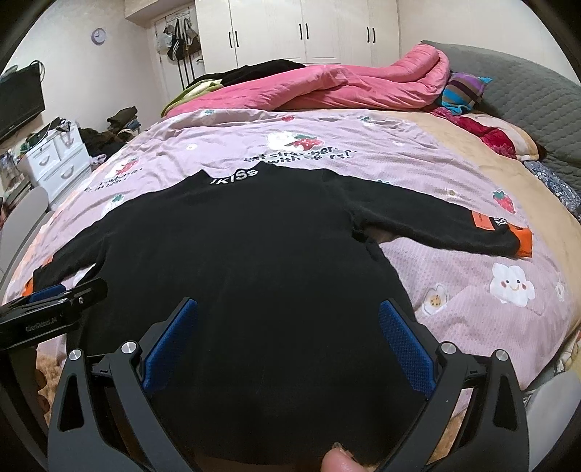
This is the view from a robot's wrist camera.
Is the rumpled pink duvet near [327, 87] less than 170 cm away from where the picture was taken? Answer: yes
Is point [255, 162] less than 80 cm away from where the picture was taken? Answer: yes
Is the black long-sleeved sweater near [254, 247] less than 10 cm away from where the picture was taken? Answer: no
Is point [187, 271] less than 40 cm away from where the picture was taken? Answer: yes
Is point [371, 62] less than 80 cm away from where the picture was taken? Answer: no
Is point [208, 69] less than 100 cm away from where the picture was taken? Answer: no
